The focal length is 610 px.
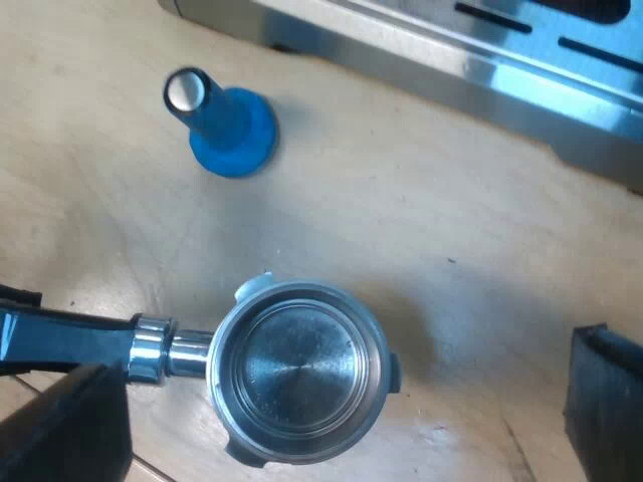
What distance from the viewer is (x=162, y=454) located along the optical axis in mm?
342

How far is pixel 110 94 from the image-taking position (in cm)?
37.9

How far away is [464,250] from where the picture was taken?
1.058 ft

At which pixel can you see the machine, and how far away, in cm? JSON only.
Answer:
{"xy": [452, 60], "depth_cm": 28.0}

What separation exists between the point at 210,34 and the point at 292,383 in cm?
24.0

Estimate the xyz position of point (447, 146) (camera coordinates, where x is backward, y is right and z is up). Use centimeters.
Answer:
(-33.1, 6.3, 5.7)

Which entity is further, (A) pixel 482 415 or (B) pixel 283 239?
(B) pixel 283 239

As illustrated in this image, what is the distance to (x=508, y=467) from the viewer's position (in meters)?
0.305

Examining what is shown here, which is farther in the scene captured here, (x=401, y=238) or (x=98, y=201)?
(x=98, y=201)

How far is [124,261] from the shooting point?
0.363m

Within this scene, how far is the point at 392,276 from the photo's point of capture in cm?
32.9

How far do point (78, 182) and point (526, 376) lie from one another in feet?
0.920

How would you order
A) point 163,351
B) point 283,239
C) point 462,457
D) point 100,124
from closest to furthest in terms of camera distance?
1. point 163,351
2. point 462,457
3. point 283,239
4. point 100,124

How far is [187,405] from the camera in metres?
0.343

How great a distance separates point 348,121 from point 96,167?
156mm

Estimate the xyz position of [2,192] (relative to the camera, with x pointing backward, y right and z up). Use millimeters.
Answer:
(-387, -205, 38)

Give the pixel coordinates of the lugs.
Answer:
(394,375)

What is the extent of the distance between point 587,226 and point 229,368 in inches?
7.79

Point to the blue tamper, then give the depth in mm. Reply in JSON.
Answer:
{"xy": [226, 125], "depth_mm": 314}

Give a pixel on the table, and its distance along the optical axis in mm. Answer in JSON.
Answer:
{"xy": [452, 231], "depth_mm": 325}

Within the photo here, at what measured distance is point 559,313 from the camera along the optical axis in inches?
12.16
